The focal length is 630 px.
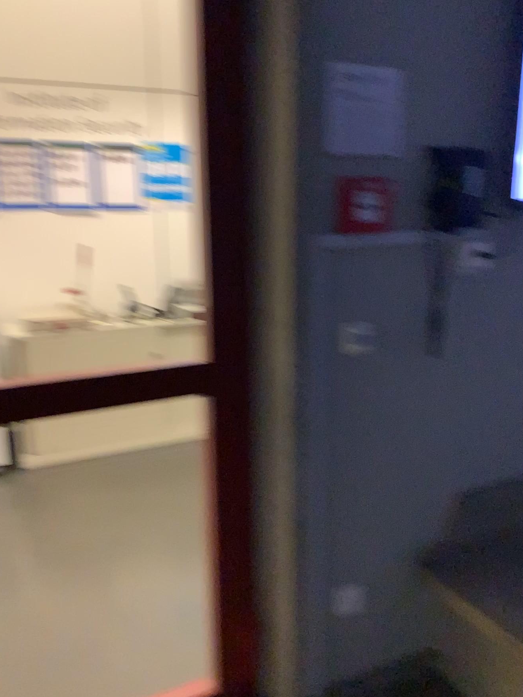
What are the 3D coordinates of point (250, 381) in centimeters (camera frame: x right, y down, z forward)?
(-3, 9, 164)

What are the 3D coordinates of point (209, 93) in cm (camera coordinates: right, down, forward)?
(-12, -60, 148)

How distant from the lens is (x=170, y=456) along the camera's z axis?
3644 millimetres

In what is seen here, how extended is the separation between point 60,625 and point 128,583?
1.02 feet

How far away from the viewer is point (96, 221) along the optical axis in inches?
158

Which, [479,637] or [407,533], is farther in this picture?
[407,533]

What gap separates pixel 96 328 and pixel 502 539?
8.88ft

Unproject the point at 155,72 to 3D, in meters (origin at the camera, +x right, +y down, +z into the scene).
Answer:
(-0.66, -1.72, 3.96)

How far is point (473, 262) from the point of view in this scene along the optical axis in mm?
1871

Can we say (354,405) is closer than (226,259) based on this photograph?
No

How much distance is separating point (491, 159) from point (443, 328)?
0.50m

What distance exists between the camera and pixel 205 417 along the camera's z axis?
1.69 meters

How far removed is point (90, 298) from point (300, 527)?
274cm

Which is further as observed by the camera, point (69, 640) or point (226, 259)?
point (69, 640)

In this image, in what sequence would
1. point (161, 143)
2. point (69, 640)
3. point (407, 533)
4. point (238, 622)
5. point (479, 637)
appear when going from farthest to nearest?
point (161, 143) > point (69, 640) > point (407, 533) > point (238, 622) > point (479, 637)

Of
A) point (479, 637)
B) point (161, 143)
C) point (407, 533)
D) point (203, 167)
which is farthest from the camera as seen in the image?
point (161, 143)

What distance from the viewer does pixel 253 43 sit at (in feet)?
4.68

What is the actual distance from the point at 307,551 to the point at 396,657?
0.59 meters

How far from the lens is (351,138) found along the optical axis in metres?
1.59

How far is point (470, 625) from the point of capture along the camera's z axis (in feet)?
5.28

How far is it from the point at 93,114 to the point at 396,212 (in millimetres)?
2788

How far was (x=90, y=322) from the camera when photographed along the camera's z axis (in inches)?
153

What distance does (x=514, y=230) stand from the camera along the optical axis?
6.29 ft
